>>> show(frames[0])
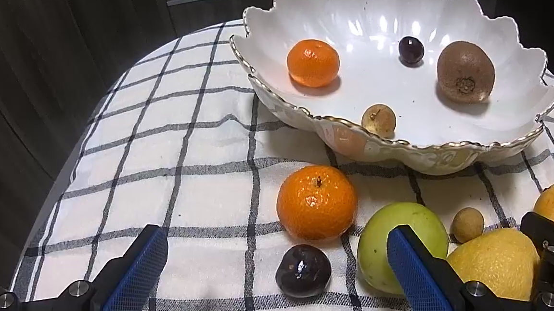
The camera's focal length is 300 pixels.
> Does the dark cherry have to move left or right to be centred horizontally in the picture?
Left
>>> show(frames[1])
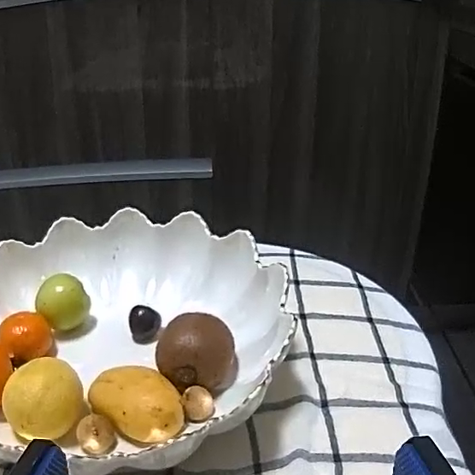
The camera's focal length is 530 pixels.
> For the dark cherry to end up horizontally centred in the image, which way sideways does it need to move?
Right
